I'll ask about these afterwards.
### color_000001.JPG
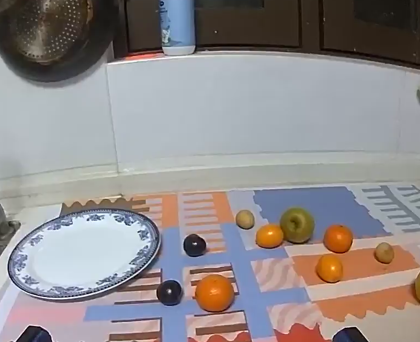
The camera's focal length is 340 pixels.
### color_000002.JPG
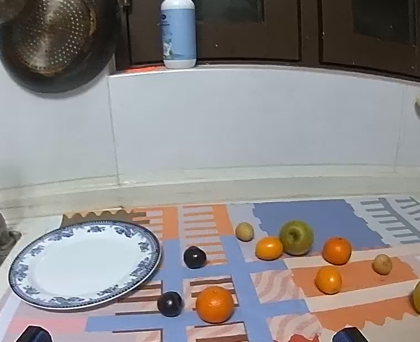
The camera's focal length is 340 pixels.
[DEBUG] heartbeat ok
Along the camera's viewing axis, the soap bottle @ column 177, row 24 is 54.4 cm out.
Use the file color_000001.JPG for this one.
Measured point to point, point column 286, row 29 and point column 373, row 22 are 20.8 cm apart.
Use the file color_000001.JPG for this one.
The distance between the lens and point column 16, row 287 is 36.1 cm.
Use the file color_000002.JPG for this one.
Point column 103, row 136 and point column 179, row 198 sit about 18.0 cm from each other.
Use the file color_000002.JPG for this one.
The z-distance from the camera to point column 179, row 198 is 62.0 cm.
